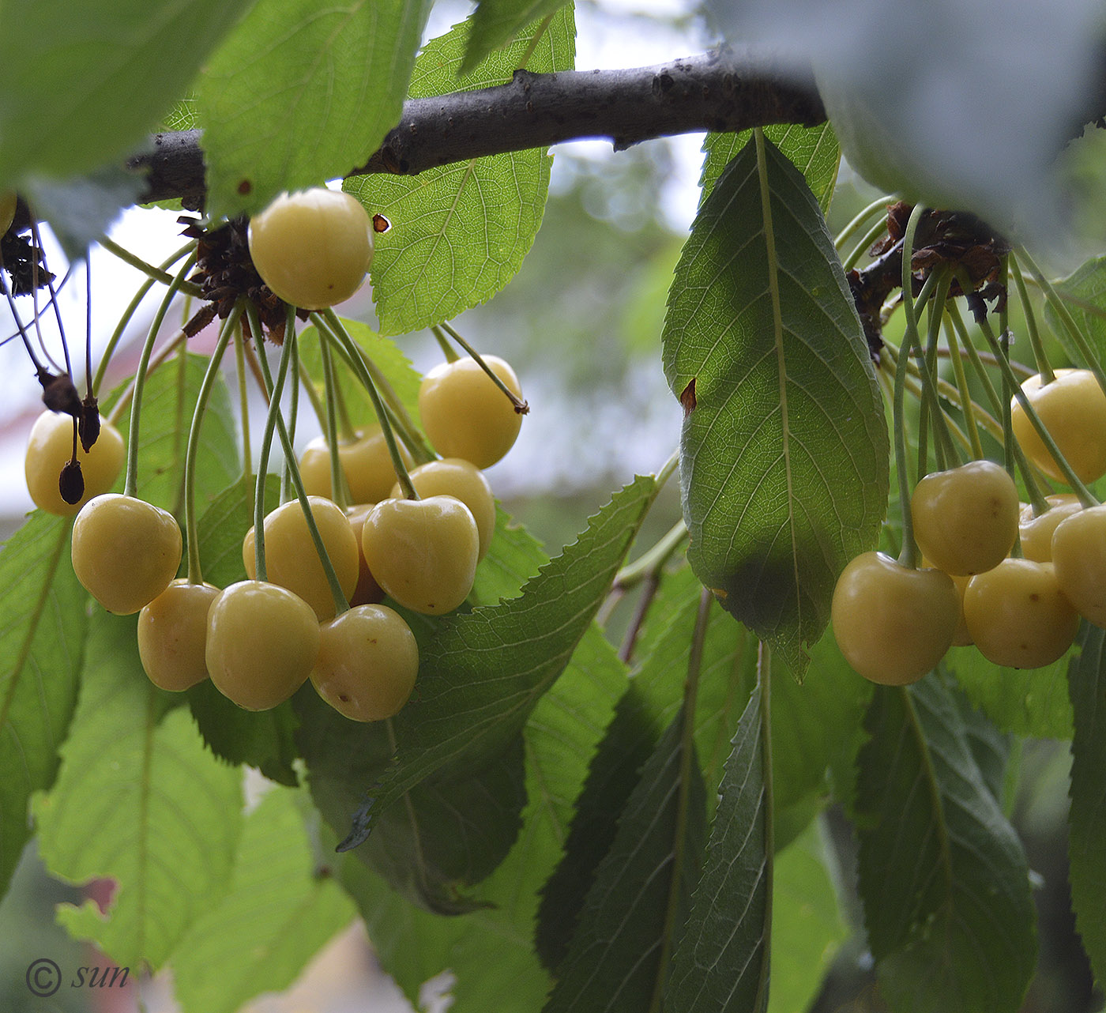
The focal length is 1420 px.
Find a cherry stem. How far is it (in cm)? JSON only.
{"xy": [901, 393], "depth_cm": 24.3}
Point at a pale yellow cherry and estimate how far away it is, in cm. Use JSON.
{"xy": [423, 551], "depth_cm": 24.0}
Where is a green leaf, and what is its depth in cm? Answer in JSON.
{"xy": [773, 404], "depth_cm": 23.8}
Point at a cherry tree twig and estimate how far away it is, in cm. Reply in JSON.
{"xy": [549, 115], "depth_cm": 24.0}
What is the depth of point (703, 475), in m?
0.24
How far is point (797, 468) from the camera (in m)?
0.24
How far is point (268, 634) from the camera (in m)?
0.23
